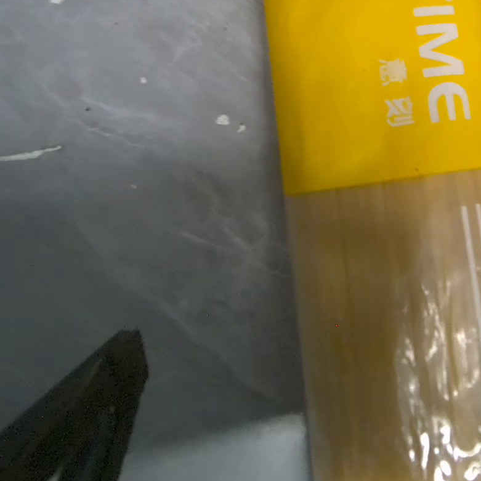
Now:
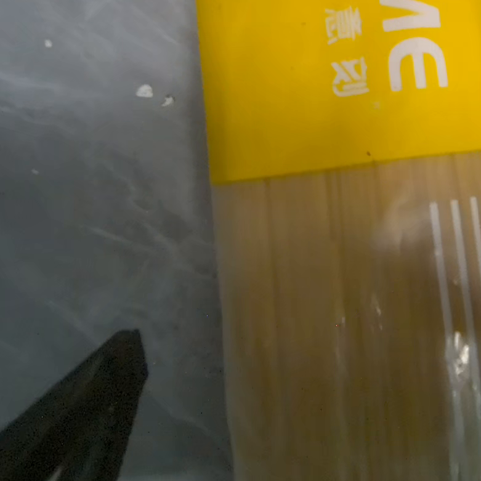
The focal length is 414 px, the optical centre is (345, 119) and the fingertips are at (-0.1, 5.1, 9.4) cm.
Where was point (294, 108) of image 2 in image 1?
[358, 135]
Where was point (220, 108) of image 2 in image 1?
[299, 134]
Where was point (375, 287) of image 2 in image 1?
[423, 272]
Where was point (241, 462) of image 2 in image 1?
[318, 415]
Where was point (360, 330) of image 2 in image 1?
[412, 308]
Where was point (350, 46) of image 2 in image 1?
[399, 88]
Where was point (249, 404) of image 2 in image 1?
[326, 368]
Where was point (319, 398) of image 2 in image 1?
[382, 367]
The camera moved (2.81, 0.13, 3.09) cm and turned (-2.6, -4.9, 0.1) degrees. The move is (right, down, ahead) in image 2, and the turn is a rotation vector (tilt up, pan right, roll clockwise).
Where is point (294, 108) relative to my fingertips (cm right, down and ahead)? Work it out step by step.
Same point in image 1: (358, 135)
Lens distortion: small
Without the rotation = (358, 135) rotated by (2.6, 4.9, -0.1) degrees = (394, 116)
Shift in x = 394 - 294 = 100 px
Pixels from centre = 394 - 345 = 49 px
Depth = (focal length * move right - pixels from centre * move ahead) / shift = (414 * 2.81 - 49 * 3.09) / 100 = (1163.34 - 151.41) / 100 = 1011.93 / 100 = 10.1 cm
Right of the camera = (x - centre x) * depth / focal length = (294 - 345) * 10.1 / 414 = -1.2 cm
Down from the camera = (y - centre y) * depth / focal length = (108 - 119) * 10.1 / 414 = -0.3 cm
Offset = (right, down, depth) - fingertips = (-1.2, -0.3, 10.1) - (-0.1, 5.1, 9.4) = (-1.1, -5.4, 0.7) cm
Between the fingers? no
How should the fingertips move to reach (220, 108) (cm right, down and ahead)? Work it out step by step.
Same point in image 1: (299, 134)
Lens distortion: small
Without the rotation = (299, 134) rotated by (2.6, 4.9, -0.1) degrees = (335, 115)
Shift in x = 335 - 220 = 115 px
Pixels from centre = 335 - 345 = -10 px
Depth = (focal length * move right - pixels from centre * move ahead) / shift = (414 * 2.81 - (-10) * 3.09) / 115 = (1163.34 - (-30.9)) / 115 = 1194.24 / 115 = 10.4 cm
Right of the camera = (x - centre x) * depth / focal length = (220 - 345) * 10.4 / 414 = -3.1 cm
Down from the camera = (y - centre y) * depth / focal length = (108 - 119) * 10.4 / 414 = -0.3 cm
Offset = (right, down, depth) - fingertips = (-3.1, -0.3, 10.4) - (-0.1, 5.1, 9.4) = (-3.0, -5.4, 1.0) cm
Between the fingers? no
